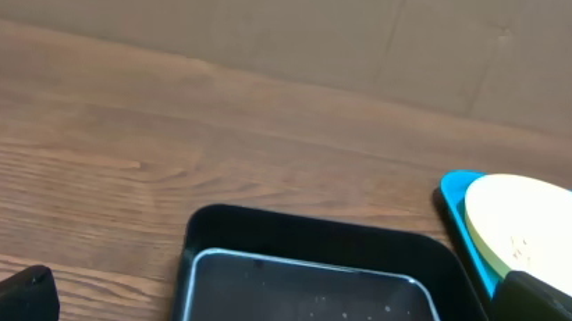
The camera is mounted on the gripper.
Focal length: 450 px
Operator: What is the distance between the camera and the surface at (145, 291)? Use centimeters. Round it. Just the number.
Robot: 29
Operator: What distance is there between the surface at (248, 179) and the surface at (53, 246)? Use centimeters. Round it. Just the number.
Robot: 17
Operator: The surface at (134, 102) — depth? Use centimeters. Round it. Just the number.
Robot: 47
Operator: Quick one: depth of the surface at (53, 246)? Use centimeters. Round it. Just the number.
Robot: 30
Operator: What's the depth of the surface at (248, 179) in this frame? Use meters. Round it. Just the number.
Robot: 0.41
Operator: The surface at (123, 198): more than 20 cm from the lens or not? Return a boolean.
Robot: True
